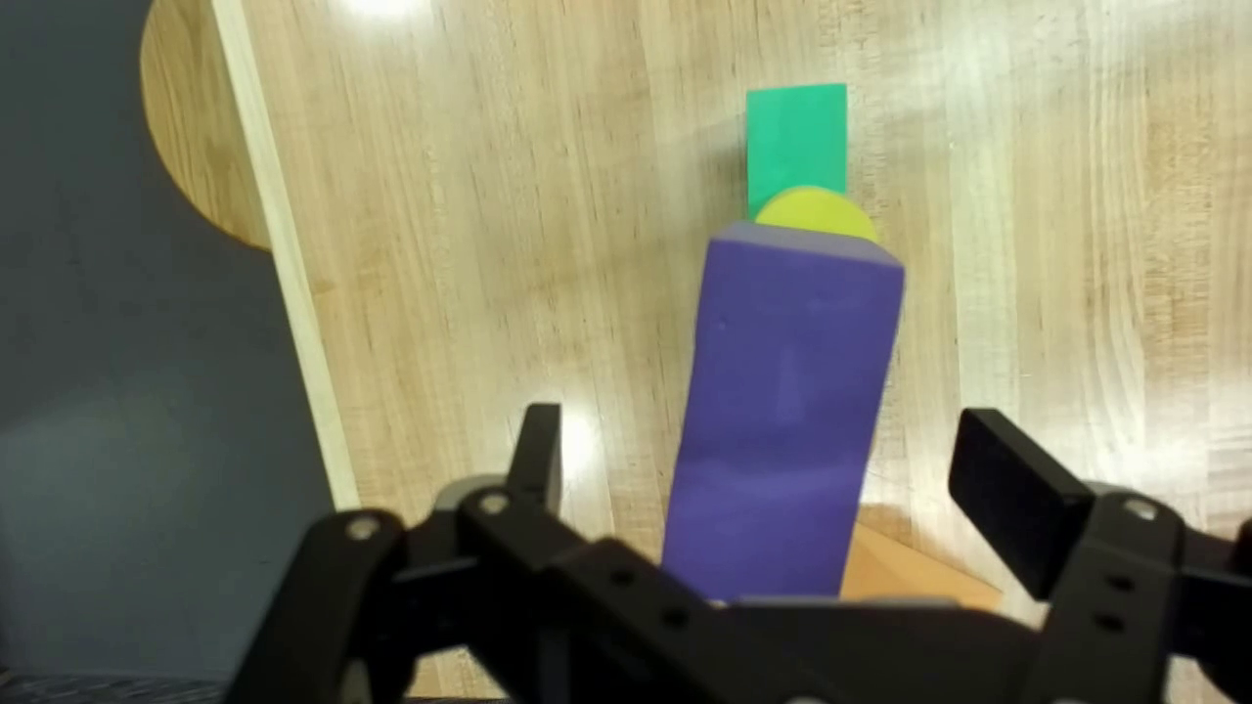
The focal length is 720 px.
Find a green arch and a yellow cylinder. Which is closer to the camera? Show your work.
Green arch: pixel (798, 138), depth ~ 27.1 cm
Yellow cylinder: pixel (816, 212), depth ~ 20.5 cm
Compare the depths: 20.5 < 27.1
Closer to the camera: yellow cylinder
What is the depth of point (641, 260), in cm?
37.3
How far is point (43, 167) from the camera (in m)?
1.672
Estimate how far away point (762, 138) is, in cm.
27.4
